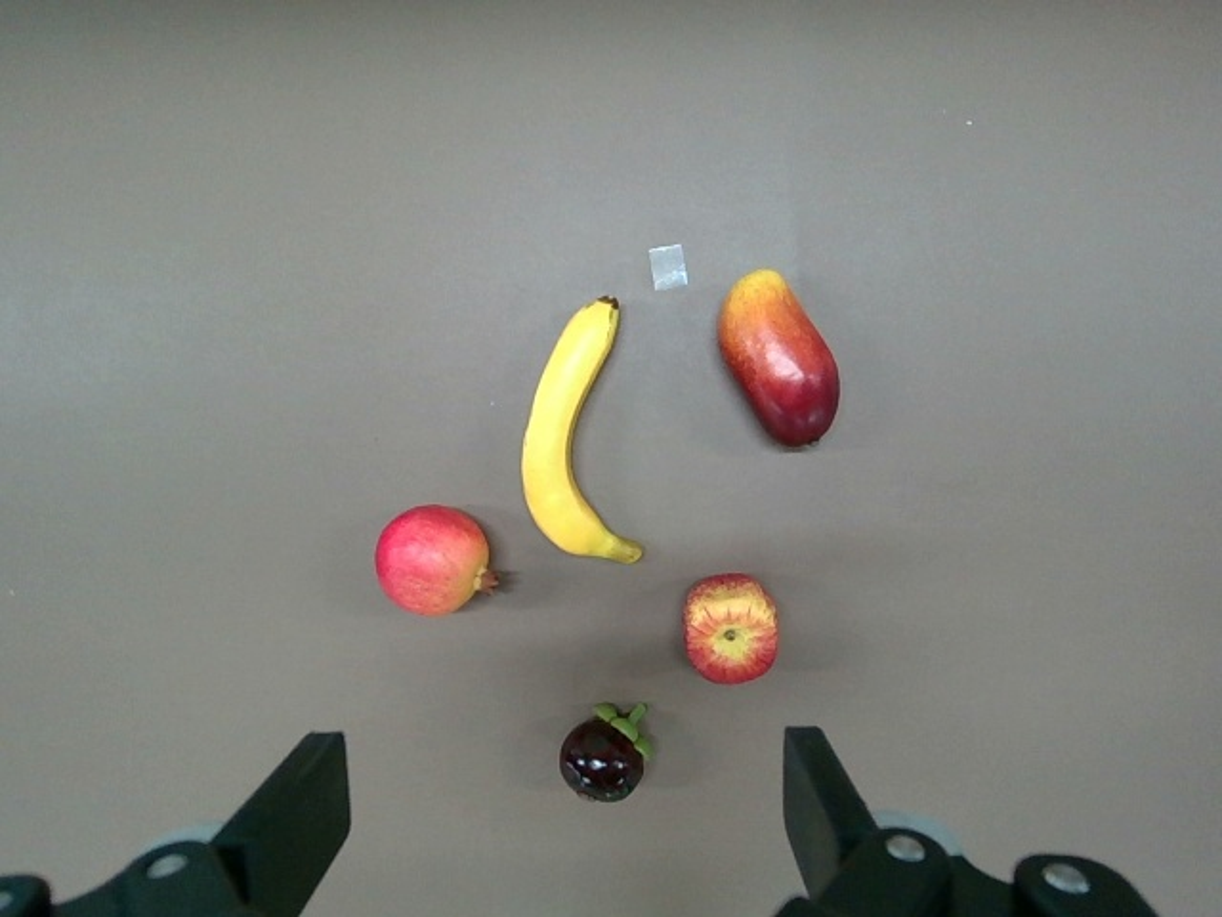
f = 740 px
[request] Would the red-yellow fruit near x=783, y=363 have to shift left in the image to move horizontally toward the banana?
[reply] Yes
[request] Which edge should a side-to-side scan start from, left or right, if the banana is meant to come after the red-yellow fruit near x=783, y=363?
[reply] Right
